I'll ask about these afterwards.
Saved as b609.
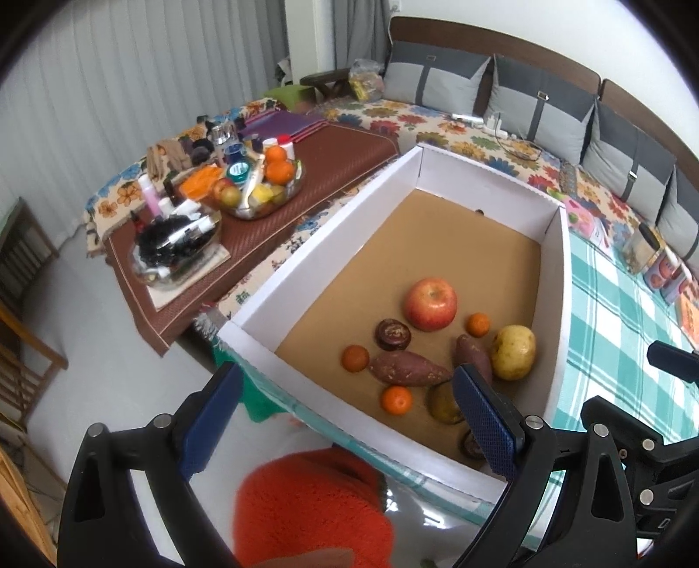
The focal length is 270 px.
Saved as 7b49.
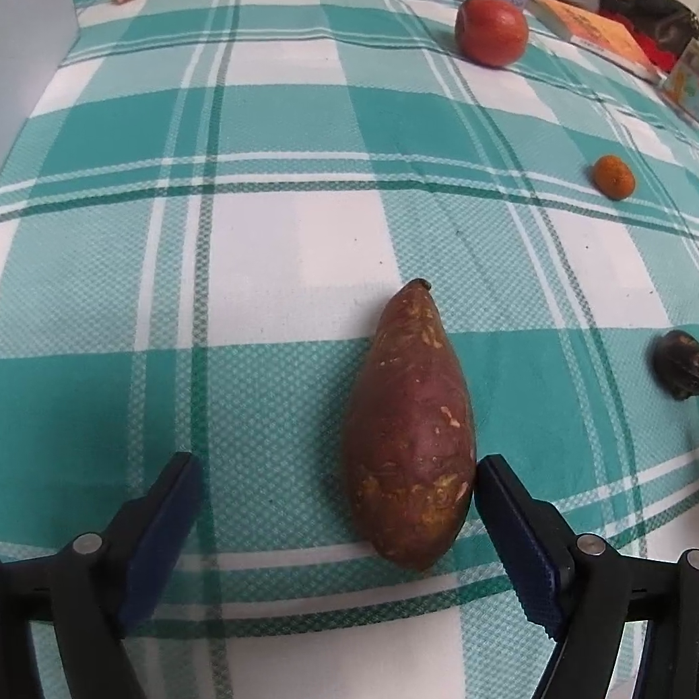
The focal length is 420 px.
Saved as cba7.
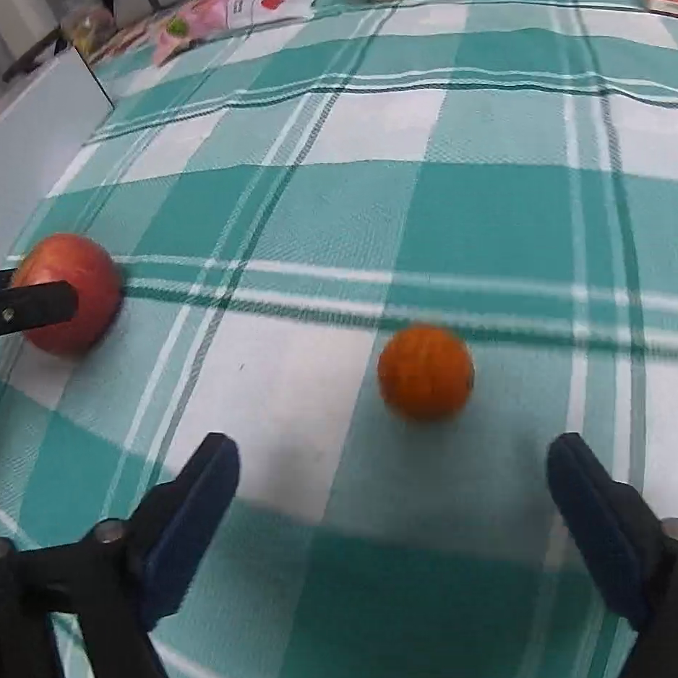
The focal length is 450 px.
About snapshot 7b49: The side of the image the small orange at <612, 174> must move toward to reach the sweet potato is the left.
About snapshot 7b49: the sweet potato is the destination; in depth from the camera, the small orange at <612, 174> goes closer
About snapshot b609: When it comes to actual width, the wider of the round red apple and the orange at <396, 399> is the round red apple.
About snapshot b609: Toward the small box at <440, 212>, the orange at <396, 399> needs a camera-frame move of 0.127 meters to the right, 0.266 meters up and 0.214 meters forward.
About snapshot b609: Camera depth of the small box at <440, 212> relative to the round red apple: farther.
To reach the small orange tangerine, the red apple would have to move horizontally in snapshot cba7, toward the right.
